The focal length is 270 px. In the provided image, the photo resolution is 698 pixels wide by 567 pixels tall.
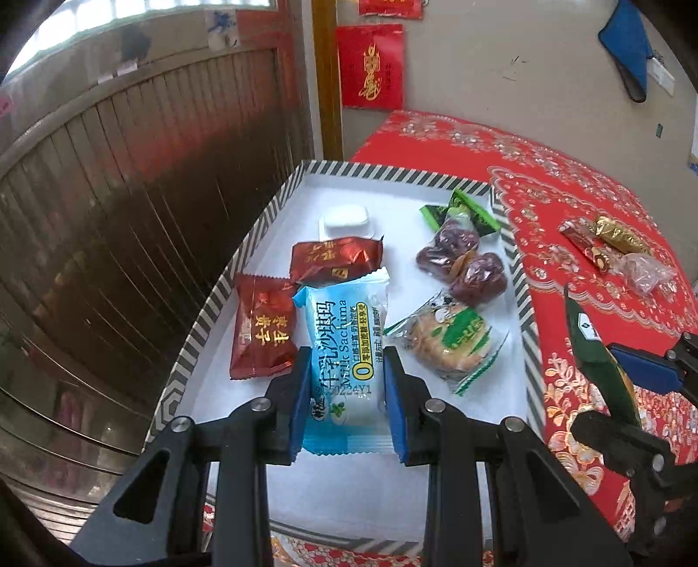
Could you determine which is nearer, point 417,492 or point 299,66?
point 417,492

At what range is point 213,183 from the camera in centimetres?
37.9

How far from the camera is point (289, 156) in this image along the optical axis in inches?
22.73

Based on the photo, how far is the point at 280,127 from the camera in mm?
502

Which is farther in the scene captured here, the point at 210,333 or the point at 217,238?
the point at 217,238

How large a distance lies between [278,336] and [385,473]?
0.349ft

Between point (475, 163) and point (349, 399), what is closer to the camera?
point (349, 399)

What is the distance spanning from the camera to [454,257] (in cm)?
19.4

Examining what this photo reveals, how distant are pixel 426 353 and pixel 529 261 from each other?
172mm

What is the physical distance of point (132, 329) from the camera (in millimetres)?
282

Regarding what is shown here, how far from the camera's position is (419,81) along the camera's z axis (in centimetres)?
51.9

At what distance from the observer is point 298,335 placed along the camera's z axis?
187 millimetres

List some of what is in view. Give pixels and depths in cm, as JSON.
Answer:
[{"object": "striped tray", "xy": [519, 278], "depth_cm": 17.9}]

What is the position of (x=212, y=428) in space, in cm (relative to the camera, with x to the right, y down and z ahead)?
(-4.2, 4.4, 6.9)

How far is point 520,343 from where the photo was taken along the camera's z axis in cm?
16.0

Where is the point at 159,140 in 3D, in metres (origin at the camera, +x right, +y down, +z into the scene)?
(-0.244, -0.194, 0.247)

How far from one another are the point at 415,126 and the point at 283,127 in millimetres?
290

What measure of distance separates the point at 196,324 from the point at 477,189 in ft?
0.972
